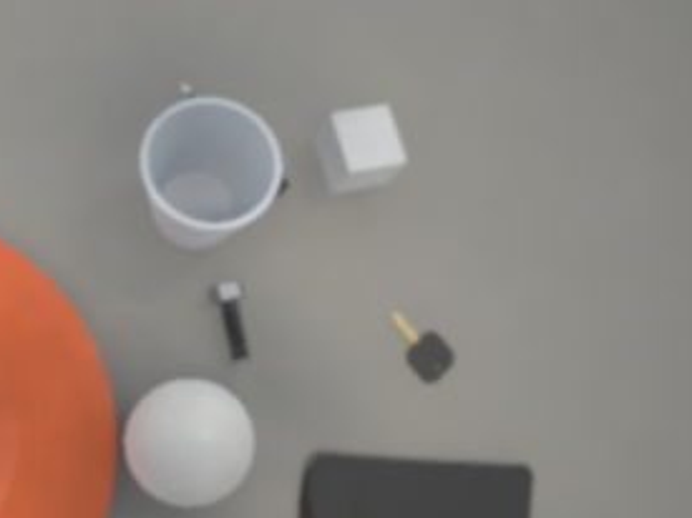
Say whether the key at (426, 353) is located less than 100 centimeters from the camera that shot this.
Answer: yes
Say whether the block at (358, 149) is located less than 25 centimeters from the camera that shot this.
Answer: no
Say whether the phone at (439, 514) is located less than 20 centimeters from the camera that shot this.
Answer: no
Say whether the bolt at (232, 315) is located less than 20 centimeters from the camera that shot this.
Answer: no
Say whether the cup at (207, 169) is located less than 60 centimeters from the camera that shot this.
Answer: yes
Say whether the spot at (469, 453) is located less than 90 centimeters from the camera that shot this.
Answer: yes
Tell me the distance from the camera to the ball at (189, 443).
Answer: 32.5 centimeters
Which is farther out, the spot at (665, 129) or the spot at (494, 473)?
Answer: the spot at (665, 129)
